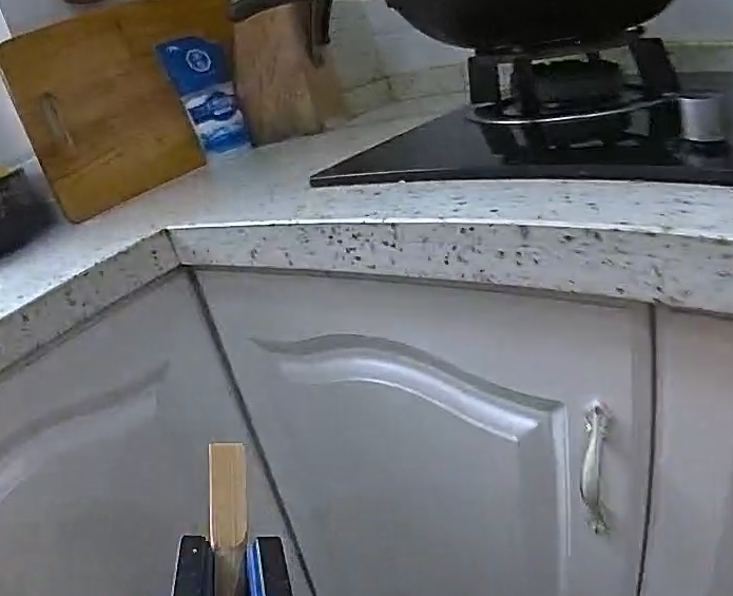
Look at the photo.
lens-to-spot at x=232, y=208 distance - 579 mm
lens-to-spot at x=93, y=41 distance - 807 mm
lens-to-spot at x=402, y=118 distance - 844 mm
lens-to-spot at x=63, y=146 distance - 790 mm
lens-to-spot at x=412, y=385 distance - 509 mm
